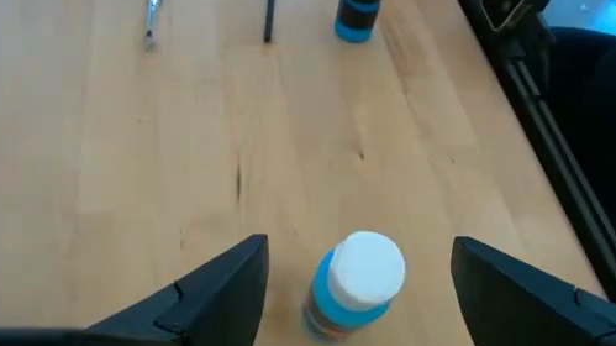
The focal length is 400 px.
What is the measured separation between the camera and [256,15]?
34.5 cm

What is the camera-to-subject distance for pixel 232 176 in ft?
0.872

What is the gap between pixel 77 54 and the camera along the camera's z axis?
0.301m

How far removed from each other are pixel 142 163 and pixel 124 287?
0.080 metres

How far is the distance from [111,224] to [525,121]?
0.320m

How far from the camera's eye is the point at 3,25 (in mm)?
306

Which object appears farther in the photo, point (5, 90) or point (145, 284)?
point (5, 90)

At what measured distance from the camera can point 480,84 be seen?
1.110ft

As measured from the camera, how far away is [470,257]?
9.2 cm

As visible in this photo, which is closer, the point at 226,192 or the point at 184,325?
the point at 184,325

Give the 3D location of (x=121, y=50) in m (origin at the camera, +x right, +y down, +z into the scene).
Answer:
(-0.141, -0.093, 0.308)

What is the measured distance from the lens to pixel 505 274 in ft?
0.256

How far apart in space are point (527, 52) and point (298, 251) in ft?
0.862

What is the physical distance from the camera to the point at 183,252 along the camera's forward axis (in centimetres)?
23.7

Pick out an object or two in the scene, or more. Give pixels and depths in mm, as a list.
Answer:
- white cap (366, 267): 144 mm

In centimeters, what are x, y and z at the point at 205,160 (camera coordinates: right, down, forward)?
(-6.8, -0.9, 27.0)

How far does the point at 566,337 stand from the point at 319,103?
25.9 centimetres

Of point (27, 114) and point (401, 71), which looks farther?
point (401, 71)
